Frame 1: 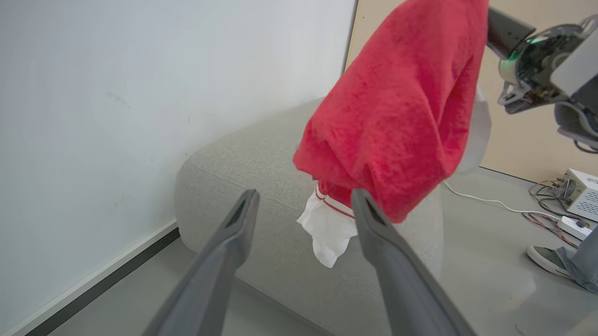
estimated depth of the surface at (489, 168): 141.6 cm.
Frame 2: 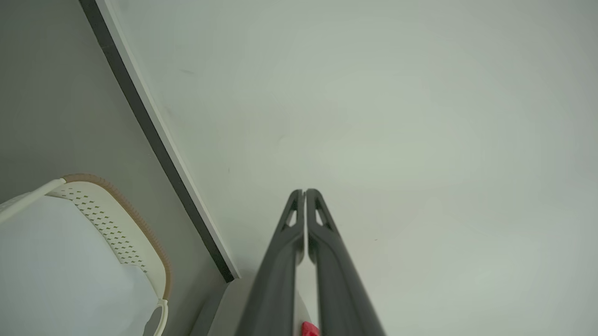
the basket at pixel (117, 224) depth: 40.7 cm.
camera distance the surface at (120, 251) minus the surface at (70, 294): 9.0 cm.
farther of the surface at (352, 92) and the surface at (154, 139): The surface at (154, 139).
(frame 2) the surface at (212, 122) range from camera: 60.0 cm.
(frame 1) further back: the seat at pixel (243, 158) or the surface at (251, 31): The surface at (251, 31).
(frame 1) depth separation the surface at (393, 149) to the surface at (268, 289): 33.6 cm.
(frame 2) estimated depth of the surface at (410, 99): 53.8 cm.
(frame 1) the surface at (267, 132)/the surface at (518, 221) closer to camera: The surface at (267, 132).
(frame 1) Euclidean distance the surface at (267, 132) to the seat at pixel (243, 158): 12.0 cm.
